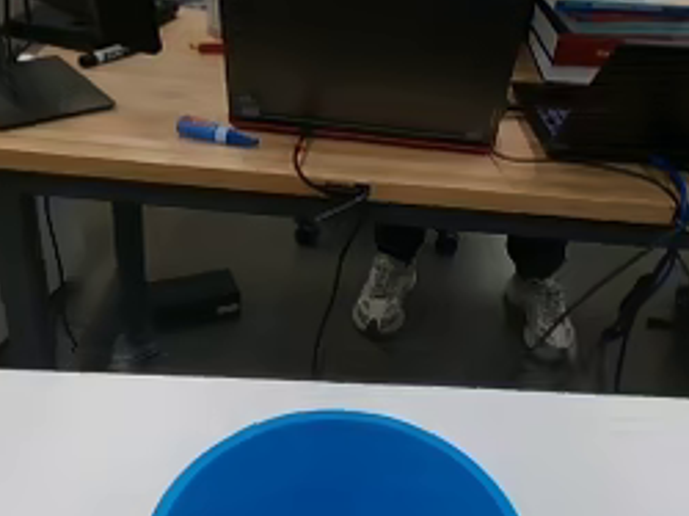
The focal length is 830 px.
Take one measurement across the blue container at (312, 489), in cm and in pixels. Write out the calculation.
True size: about 14.8 cm
Edges: (169, 489), (497, 489)
Size in the image = 497 - 169 = 328 px
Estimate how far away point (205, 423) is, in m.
0.54
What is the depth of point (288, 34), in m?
1.02
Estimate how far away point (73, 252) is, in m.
2.08
